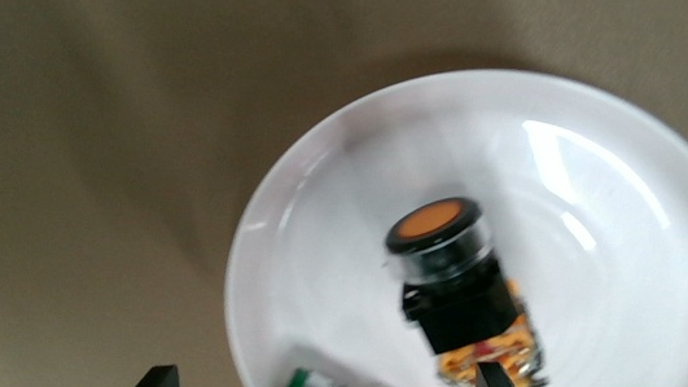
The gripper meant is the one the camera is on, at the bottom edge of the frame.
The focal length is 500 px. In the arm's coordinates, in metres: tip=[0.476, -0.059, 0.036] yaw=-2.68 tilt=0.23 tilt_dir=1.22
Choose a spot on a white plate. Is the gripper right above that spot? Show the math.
White plate: pixel (623, 238)
Where the gripper would land: (349, 311)
Gap right in the image ~ 0.100 m
Gap up in the image ~ 0.036 m
Image right, in the arm's axes = (cos(yaw), sin(yaw)) = (cos(-2.68), sin(-2.68)) = (-0.895, -0.445)
Image up, in the arm's axes = (-sin(yaw), cos(yaw)) = (0.445, -0.895)
Move = gap right * image right + gap up * image up = 0.100 * (-0.895, -0.445) + 0.036 * (0.445, -0.895) = (-0.073, -0.077) m
New position = tip + move = (0.476, -0.059) + (-0.073, -0.077) = (0.403, -0.136) m
Distance to move = sqrt((-0.073)**2 + (-0.077)**2) = 0.106 m
Lined up (within 0.02 m)? 0.106 >= 0.02, so no
